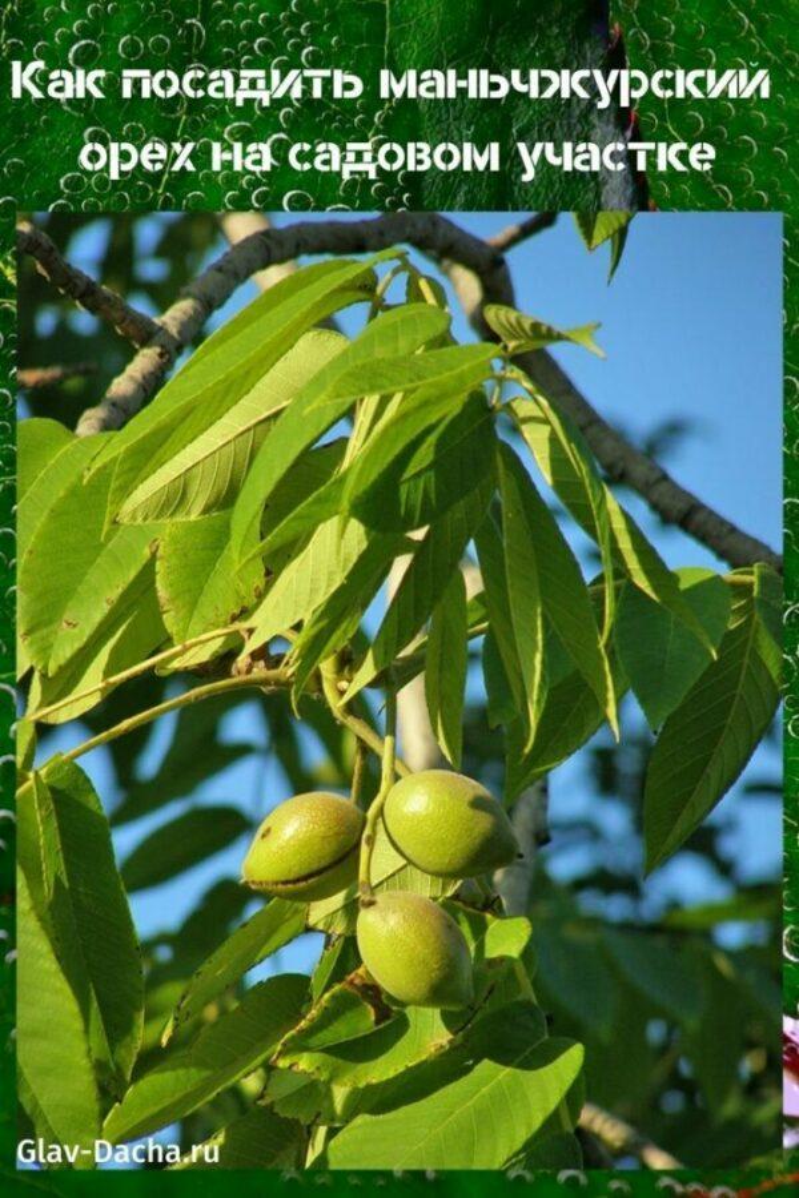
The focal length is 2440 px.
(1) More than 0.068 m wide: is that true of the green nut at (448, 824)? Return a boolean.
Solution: False
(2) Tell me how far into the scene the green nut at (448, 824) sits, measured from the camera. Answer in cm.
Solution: It's 79.6 cm away.
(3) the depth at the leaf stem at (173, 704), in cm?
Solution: About 85.2 cm.
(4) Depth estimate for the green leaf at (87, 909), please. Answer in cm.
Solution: Approximately 86.0 cm.
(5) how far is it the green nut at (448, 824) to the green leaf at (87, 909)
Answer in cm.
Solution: Roughly 14.6 cm.
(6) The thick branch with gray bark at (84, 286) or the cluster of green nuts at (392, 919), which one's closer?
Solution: I'd say the cluster of green nuts.
